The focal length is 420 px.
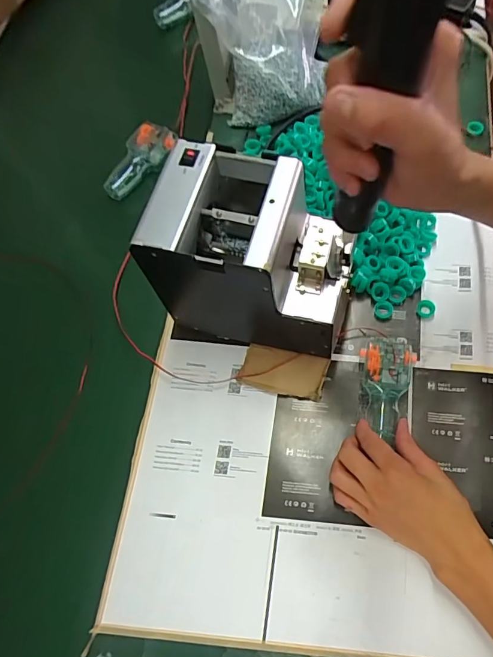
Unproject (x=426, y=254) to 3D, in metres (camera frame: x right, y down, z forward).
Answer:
(0.229, -0.087, 0.532)

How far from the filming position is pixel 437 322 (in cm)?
48.0

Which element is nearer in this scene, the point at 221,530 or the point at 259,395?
the point at 221,530

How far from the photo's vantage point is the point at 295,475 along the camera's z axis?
0.417 metres

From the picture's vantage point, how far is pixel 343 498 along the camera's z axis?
37.4 centimetres

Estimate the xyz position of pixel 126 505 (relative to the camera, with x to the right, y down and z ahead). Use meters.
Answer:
(-0.123, 0.187, 0.431)

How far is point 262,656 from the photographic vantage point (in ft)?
1.108

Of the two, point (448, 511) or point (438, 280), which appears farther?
point (438, 280)

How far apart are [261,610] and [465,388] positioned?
31.7 cm

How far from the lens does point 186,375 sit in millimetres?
491

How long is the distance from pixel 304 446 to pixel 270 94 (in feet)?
1.557

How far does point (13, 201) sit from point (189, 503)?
0.621 meters

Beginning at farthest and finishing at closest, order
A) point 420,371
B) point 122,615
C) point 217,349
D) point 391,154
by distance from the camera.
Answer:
point 217,349 > point 420,371 > point 122,615 > point 391,154

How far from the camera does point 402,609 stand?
0.334 metres

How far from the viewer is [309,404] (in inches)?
17.88

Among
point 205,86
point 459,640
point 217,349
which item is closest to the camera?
point 459,640

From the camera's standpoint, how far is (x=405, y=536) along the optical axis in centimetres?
34.3

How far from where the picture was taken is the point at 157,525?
413mm

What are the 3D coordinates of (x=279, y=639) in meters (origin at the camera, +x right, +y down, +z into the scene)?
(0.027, 0.289, 0.340)

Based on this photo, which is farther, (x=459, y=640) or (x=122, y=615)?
(x=122, y=615)

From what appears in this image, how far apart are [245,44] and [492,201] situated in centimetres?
43.1

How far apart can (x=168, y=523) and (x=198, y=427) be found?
104 mm

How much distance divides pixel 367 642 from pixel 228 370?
1.028ft
